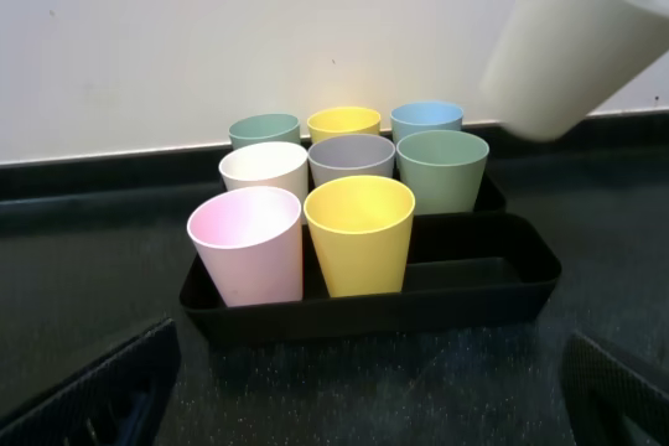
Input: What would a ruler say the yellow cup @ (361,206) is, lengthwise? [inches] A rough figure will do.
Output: My estimate is 3 inches.
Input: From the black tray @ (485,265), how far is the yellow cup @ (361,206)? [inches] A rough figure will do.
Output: Close to 5 inches.
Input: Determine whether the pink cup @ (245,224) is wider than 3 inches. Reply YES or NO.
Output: NO
